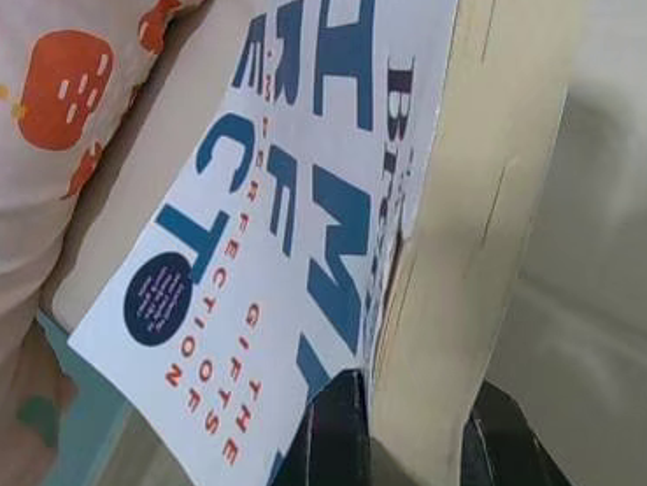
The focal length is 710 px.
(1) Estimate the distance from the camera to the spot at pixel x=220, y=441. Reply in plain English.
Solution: Approximately 191 mm.
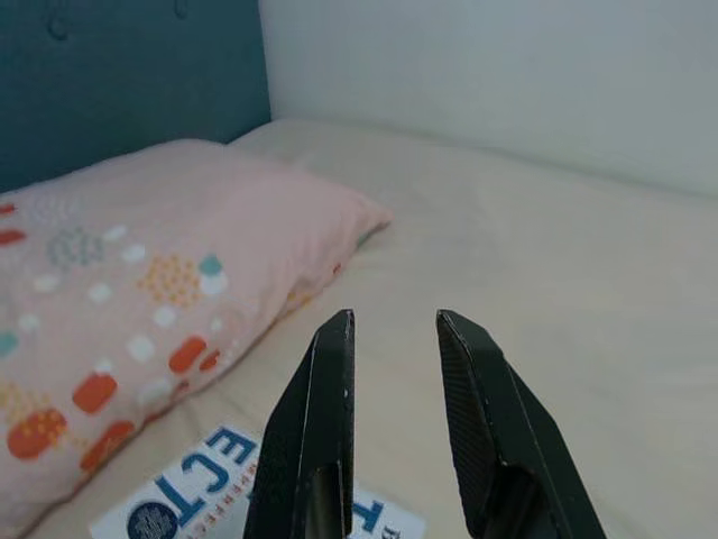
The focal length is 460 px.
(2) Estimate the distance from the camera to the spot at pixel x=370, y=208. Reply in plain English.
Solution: Approximately 664 mm.
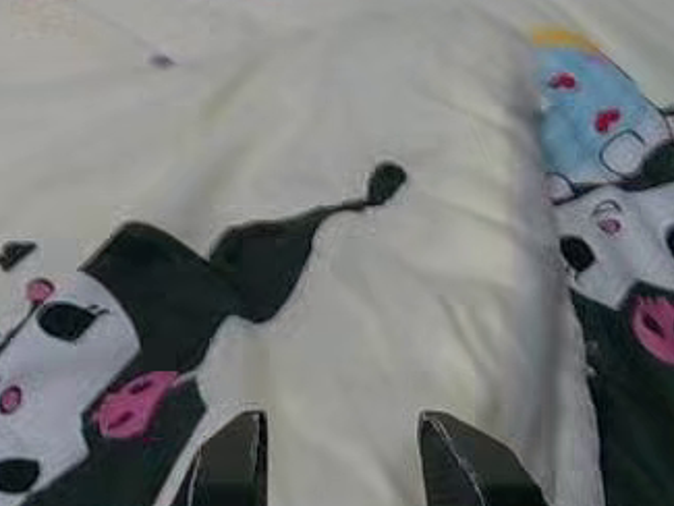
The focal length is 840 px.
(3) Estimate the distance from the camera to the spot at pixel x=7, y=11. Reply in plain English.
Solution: Approximately 612 mm.
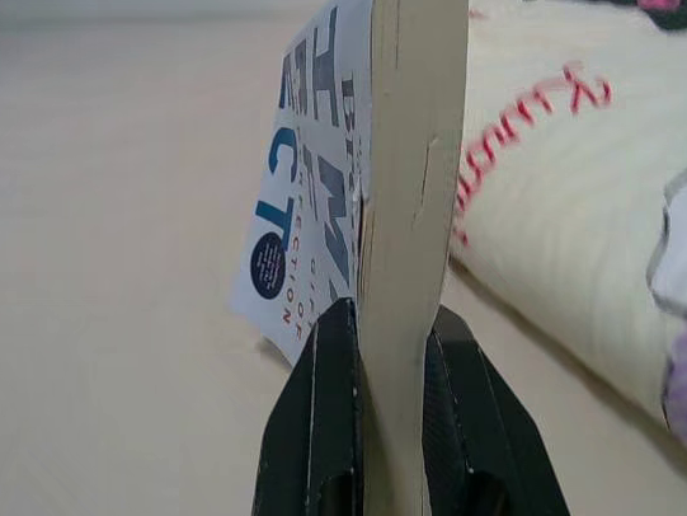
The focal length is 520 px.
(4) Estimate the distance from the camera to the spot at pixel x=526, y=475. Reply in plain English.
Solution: Approximately 67 mm.
